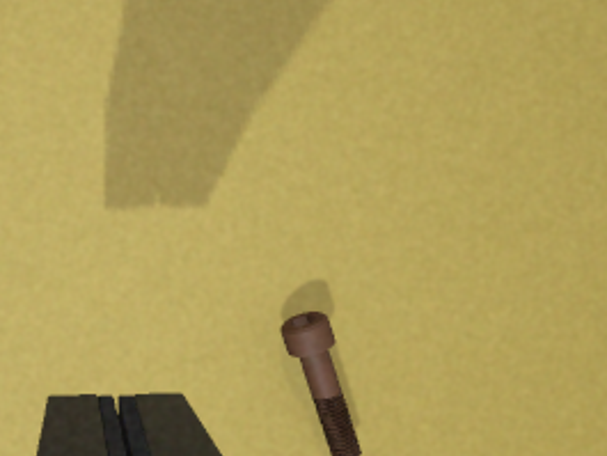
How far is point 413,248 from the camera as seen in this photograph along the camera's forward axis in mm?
176

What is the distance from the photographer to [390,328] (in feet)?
0.581

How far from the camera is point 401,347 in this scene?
17.9 cm

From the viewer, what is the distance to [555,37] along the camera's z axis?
0.177 m

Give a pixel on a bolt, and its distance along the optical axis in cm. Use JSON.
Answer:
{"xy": [321, 381], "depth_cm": 16.6}

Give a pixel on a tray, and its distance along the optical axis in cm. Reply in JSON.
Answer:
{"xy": [161, 129], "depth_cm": 15.5}

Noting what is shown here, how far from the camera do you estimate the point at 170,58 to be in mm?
154

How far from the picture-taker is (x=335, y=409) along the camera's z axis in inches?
6.62
